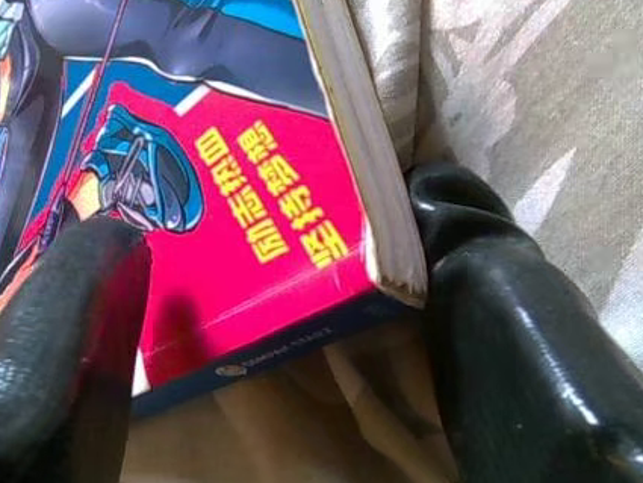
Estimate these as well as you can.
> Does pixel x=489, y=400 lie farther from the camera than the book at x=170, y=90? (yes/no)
No
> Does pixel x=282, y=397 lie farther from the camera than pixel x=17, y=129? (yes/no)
No
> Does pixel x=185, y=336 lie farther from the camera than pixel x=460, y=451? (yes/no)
Yes
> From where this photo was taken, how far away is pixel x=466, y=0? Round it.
11 cm
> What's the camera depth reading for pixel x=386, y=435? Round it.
11 cm
